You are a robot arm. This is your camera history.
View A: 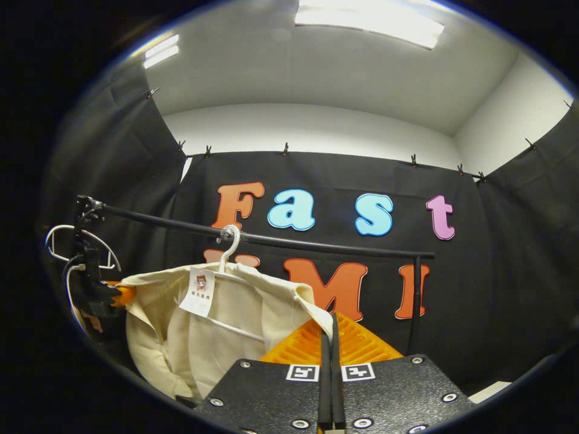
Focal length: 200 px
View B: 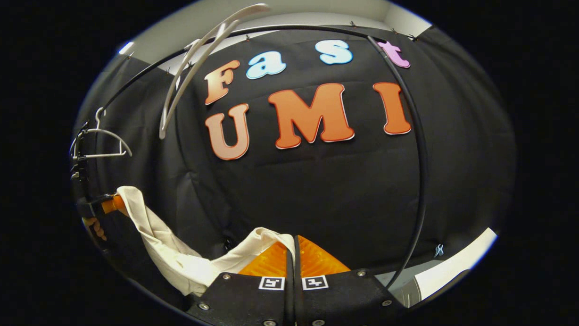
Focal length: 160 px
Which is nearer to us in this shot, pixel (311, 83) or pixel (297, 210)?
Pixel (311, 83).

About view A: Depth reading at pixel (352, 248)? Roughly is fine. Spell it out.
Thirty-seven centimetres.

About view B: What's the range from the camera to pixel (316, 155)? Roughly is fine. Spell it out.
Seventy-three centimetres.

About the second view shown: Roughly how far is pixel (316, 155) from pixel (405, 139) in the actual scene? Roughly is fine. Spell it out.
Forty-nine centimetres.

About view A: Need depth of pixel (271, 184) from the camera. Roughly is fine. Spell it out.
One hundred twelve centimetres.

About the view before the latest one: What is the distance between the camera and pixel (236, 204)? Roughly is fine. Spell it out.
One hundred ten centimetres.

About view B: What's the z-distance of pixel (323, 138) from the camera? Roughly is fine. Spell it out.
Seventy-one centimetres.

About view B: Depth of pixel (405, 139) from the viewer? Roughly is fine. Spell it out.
Sixty centimetres.

